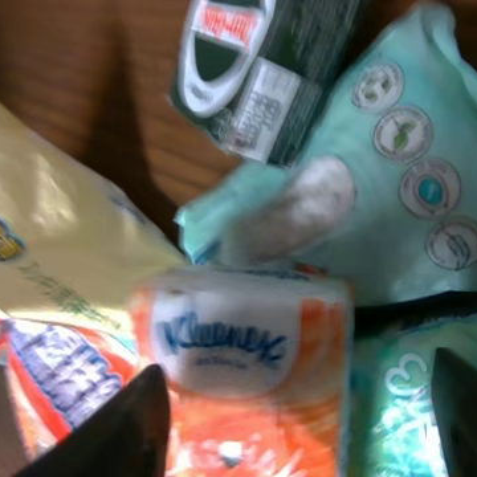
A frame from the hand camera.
Query: Turned upside down, would this picture show the crinkled packet located at (36, 247) on the gripper's left?
Result: no
Query: Of the right or left border of the picture, which does the crinkled packet located at (36, 247) sit nearer to?
Result: left
